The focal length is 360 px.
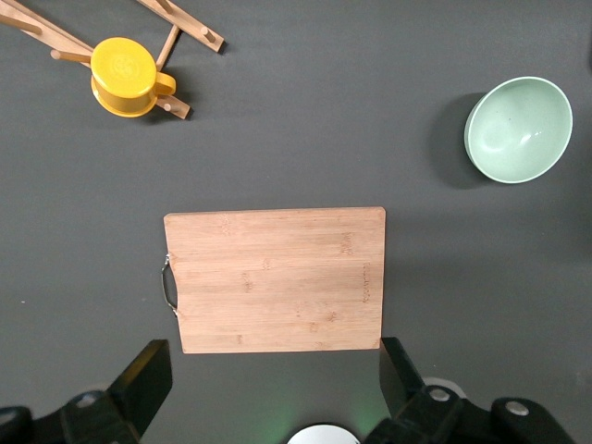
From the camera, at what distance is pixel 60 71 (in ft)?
1.613

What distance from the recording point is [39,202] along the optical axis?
53.9cm

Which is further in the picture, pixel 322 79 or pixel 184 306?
pixel 184 306

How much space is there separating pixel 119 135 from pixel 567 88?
0.639 m

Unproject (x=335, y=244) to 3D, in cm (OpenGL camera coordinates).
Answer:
(5.5, -2.8, -54.6)

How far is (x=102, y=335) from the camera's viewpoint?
1.965ft

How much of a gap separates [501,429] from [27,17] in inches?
23.97

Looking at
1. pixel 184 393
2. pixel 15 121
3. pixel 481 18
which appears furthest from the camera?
pixel 184 393

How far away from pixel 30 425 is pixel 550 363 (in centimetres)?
75.1

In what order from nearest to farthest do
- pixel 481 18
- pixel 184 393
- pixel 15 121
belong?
pixel 481 18
pixel 15 121
pixel 184 393

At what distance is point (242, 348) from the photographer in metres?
0.595

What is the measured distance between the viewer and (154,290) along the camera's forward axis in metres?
0.578

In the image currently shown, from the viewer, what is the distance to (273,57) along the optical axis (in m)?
0.488

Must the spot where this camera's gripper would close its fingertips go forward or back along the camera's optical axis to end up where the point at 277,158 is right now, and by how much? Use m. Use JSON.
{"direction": "forward", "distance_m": 0.359}

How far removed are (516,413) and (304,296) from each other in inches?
18.99

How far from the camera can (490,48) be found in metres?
0.485

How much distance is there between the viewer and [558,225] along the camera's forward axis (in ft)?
1.809

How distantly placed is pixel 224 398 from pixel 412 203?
46.5 cm

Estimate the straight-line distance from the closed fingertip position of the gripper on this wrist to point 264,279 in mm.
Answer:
401

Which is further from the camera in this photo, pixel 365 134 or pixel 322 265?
pixel 322 265

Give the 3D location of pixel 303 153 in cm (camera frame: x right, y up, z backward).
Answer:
(0.7, 10.6, -52.2)

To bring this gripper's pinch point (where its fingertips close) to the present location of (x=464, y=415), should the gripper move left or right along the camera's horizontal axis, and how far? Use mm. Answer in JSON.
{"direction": "right", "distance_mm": 57}

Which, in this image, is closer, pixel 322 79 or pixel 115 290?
pixel 322 79

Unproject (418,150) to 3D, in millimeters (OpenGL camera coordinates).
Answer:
(174, 110, -521)

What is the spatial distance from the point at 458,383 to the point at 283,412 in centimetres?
31.4

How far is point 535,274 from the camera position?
572 mm

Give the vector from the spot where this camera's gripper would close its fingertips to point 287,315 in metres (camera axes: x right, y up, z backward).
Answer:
(-0.008, -0.083, -0.416)
